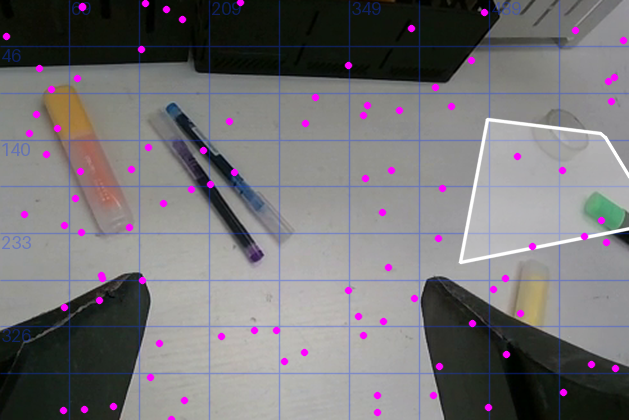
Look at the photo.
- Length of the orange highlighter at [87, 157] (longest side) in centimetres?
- 11.7 centimeters
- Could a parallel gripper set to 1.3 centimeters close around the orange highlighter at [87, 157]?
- No
